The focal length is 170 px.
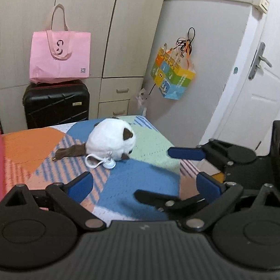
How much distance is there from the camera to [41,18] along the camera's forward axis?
0.604 m

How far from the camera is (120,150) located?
0.923 feet

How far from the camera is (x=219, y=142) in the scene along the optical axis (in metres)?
0.237

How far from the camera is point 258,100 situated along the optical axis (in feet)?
2.987

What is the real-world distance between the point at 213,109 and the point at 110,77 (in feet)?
2.260

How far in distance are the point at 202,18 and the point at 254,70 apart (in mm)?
396

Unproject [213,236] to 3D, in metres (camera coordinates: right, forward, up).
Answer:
(0.026, 0.051, -0.035)

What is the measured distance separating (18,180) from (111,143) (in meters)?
0.170

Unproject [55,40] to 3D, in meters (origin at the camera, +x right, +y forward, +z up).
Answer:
(-0.426, 0.672, 0.488)

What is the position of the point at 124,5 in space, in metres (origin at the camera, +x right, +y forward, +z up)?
(-0.097, 0.795, 0.800)

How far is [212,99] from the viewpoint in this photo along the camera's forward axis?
30.89 inches

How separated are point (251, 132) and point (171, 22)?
39.35 inches

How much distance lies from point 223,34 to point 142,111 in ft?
2.510

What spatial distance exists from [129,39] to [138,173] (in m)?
0.976

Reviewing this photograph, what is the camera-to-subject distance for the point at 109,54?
978mm

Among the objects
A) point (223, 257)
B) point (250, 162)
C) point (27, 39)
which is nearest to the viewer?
point (223, 257)

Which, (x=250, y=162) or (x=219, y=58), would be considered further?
(x=219, y=58)

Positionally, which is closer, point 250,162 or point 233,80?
point 250,162

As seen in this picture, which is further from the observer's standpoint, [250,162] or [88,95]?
[88,95]

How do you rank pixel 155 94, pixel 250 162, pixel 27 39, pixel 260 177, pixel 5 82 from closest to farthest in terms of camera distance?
1. pixel 260 177
2. pixel 250 162
3. pixel 27 39
4. pixel 5 82
5. pixel 155 94

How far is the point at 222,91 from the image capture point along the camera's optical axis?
722mm

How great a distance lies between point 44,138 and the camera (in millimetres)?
309

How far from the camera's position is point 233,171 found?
178 millimetres
